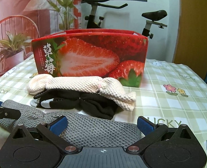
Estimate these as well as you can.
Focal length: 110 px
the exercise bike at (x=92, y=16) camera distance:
97.2 cm
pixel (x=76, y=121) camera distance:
12.9 cm
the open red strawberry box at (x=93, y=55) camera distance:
23.7 cm
